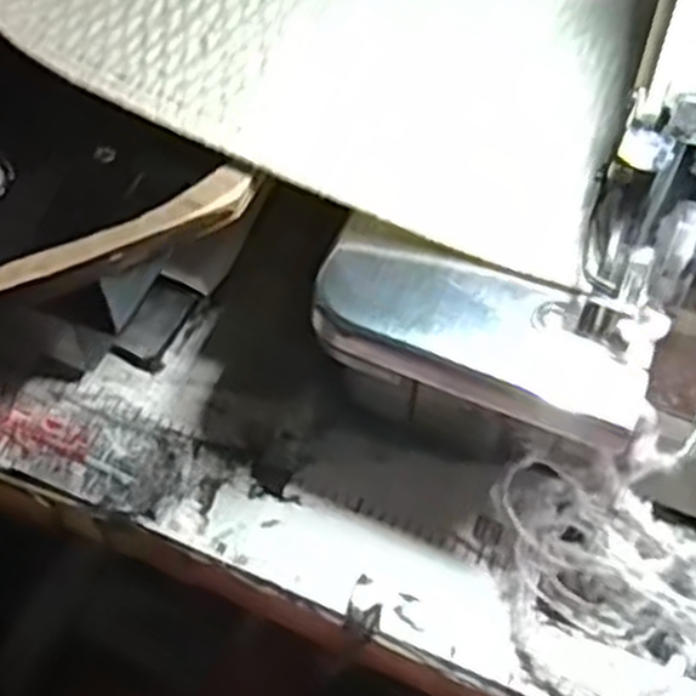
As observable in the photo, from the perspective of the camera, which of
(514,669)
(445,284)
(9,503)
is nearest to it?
(445,284)

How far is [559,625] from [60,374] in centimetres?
22.8

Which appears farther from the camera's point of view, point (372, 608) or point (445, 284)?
point (372, 608)

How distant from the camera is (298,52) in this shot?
1.117ft

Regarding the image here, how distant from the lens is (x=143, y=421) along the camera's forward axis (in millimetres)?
404

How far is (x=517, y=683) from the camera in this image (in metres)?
0.357

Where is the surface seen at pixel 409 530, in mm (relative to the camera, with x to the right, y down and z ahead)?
(24, 70, 384)

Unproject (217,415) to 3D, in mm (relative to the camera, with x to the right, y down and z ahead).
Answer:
(-55, 27, 408)

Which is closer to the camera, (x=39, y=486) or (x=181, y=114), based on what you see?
(x=181, y=114)

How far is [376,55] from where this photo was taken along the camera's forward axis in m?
0.344

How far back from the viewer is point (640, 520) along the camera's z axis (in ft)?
1.216

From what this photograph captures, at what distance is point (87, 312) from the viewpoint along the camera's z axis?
0.344 m

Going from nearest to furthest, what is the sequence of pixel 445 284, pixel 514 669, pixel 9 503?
1. pixel 445 284
2. pixel 514 669
3. pixel 9 503

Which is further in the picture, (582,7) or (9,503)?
(9,503)

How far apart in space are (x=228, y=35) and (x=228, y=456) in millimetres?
169

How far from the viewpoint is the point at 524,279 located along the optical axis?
0.325 m

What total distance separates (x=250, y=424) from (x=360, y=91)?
0.489ft

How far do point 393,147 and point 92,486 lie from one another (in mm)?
181

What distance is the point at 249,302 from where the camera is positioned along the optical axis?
0.449 meters

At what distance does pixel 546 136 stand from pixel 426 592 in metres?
0.176

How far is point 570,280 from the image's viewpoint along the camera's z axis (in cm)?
32.1

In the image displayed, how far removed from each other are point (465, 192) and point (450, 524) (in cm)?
13.4

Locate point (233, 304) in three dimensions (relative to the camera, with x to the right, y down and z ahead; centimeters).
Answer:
(-5.4, -2.1, 44.7)
